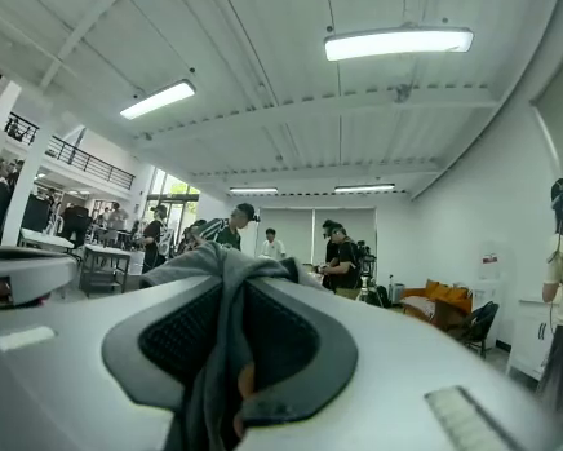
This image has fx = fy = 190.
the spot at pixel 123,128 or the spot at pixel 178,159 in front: The spot at pixel 123,128.
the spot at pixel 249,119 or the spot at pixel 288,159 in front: The spot at pixel 249,119.
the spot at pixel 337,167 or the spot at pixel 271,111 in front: The spot at pixel 271,111.
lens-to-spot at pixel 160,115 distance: 2.09 m.
